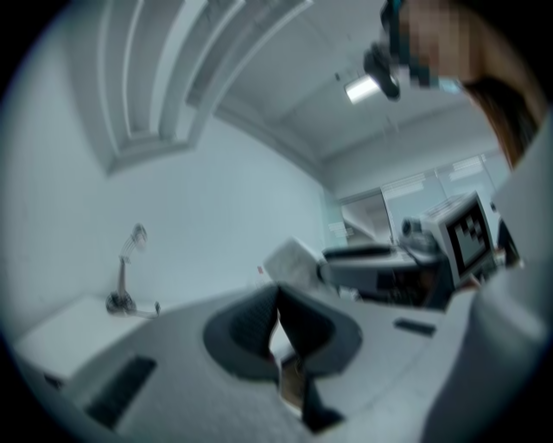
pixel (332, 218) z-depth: 221 centimetres
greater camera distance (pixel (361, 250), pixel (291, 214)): pixel (291, 214)
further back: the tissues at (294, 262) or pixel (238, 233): pixel (238, 233)
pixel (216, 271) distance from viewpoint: 81 centimetres
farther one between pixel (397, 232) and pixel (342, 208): pixel (342, 208)
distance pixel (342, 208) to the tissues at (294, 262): 310 centimetres
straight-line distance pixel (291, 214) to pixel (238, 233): 70 centimetres
